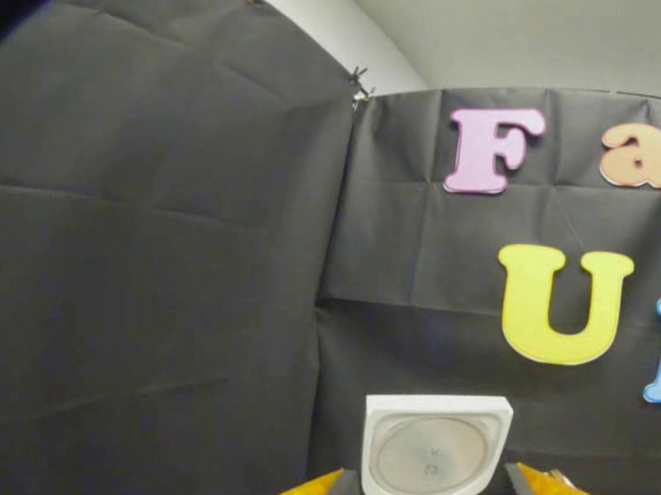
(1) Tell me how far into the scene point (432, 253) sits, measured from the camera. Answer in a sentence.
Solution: Measured from the camera, point (432, 253) is 105.1 centimeters away.
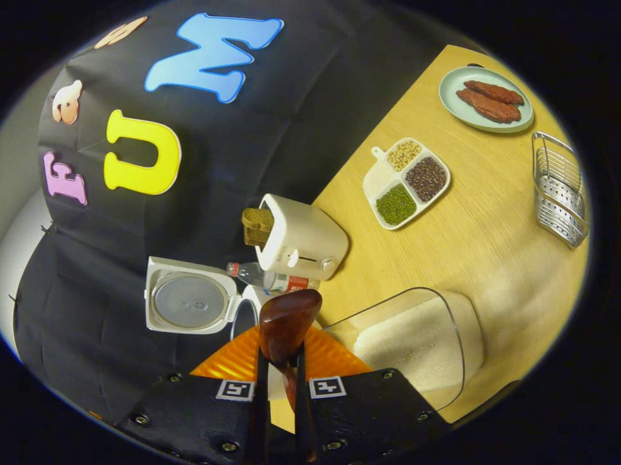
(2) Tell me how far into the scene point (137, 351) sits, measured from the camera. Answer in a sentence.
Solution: Measured from the camera, point (137, 351) is 67.5 centimeters away.
